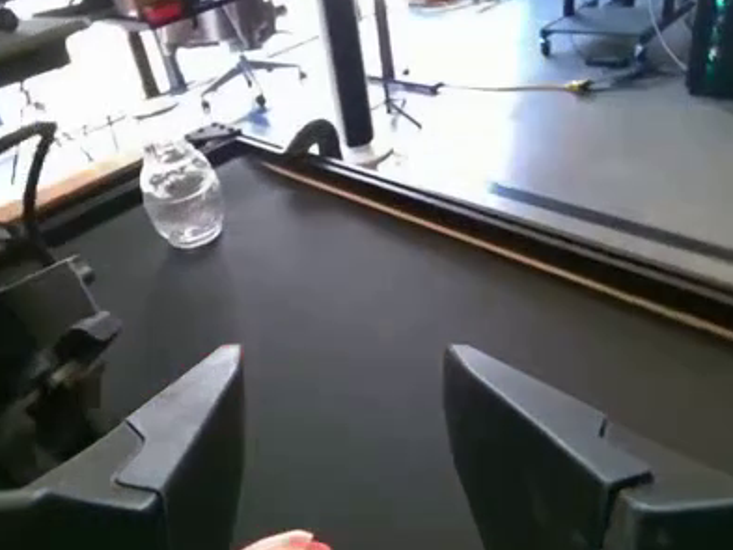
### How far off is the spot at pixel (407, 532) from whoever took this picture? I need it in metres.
0.307 m.

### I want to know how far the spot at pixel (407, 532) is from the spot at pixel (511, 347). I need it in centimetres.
14.7 cm.

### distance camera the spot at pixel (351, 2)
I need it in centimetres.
243.6 cm.

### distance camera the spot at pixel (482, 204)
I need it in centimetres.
52.0 cm.

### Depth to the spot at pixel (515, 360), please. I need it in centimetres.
39.5 cm.

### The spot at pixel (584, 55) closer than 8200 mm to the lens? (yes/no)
Yes.

